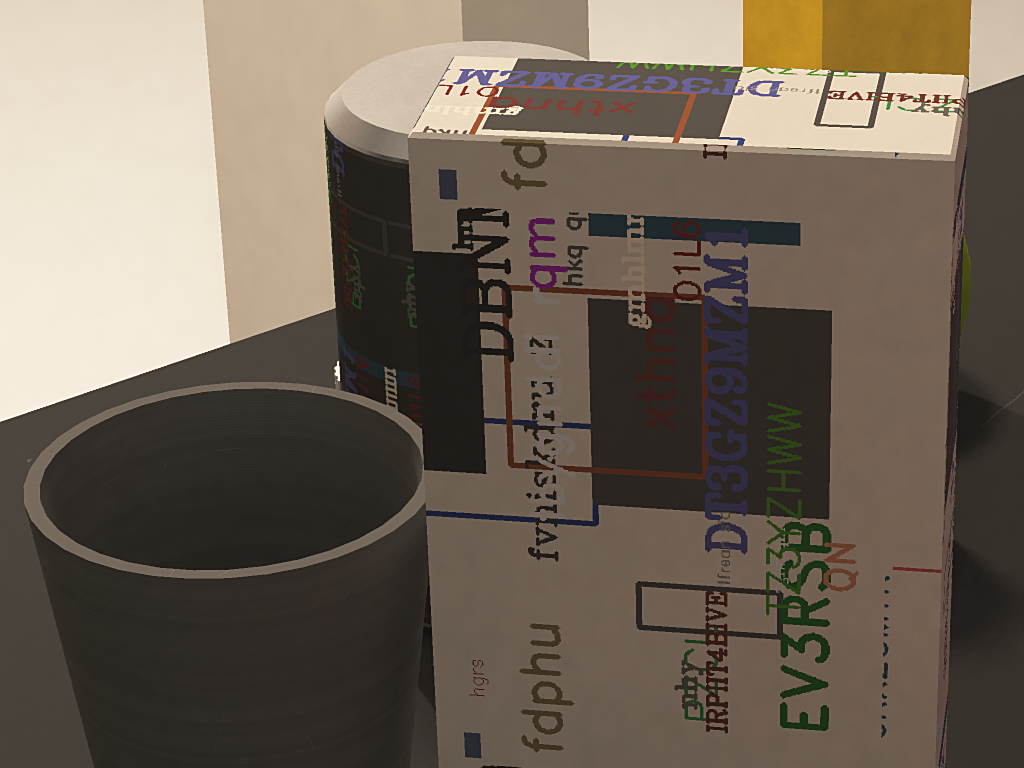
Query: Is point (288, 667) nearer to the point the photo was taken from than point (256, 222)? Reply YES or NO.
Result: YES
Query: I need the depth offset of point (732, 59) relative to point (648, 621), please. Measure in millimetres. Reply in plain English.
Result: Along the viewing axis, point (732, 59) lies beyond point (648, 621) by 2821 millimeters.
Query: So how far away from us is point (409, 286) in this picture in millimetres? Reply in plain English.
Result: The camera sees point (409, 286) at a depth of 686 millimeters.
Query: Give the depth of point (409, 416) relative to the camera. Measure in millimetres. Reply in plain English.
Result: The z-distance from the camera to point (409, 416) is 701 millimeters.
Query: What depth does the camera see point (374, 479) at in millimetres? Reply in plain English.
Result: Seen from the camera, point (374, 479) lies at a depth of 631 millimeters.
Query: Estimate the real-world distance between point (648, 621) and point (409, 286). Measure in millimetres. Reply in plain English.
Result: distance from point (648, 621) to point (409, 286) is roughly 139 millimeters
